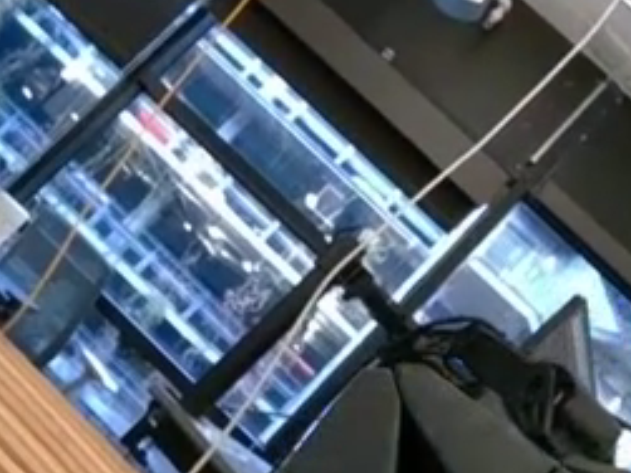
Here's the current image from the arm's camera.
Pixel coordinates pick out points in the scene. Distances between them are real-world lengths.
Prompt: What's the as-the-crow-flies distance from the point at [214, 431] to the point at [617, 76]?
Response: I get 122.2 inches.

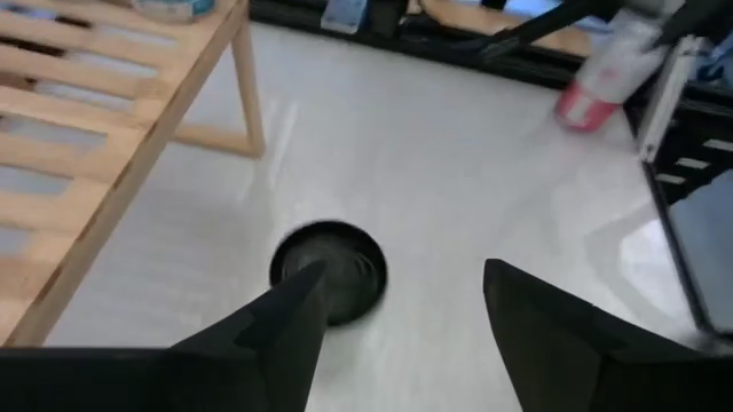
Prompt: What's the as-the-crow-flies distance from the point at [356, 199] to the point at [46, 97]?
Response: I get 9.9 inches.

